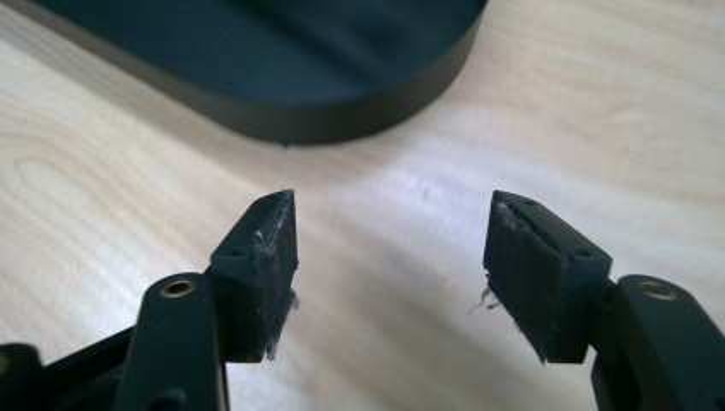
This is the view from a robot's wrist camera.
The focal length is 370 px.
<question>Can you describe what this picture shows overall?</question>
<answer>Two dark gripper fingers with worn, frayed pads reach in from the bottom corners over a pale wood-grain surface. Part of a dark, round-ended tray or shallow container is visible at the top. Nothing is held between the fingers.</answer>
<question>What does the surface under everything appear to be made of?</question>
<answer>Light wood or wood-look laminate</answer>
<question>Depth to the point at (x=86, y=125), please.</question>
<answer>0.159 m.</answer>
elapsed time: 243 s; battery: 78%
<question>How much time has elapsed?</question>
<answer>The elapsed time is 243 seconds.</answer>
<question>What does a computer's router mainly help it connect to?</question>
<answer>A network, such as the internet</answer>
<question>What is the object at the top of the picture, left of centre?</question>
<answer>It is a dark tray or shallow container with a rounded end.</answer>
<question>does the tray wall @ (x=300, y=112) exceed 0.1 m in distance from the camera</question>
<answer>Yes.</answer>
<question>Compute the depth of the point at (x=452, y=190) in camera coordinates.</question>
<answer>0.143 m.</answer>
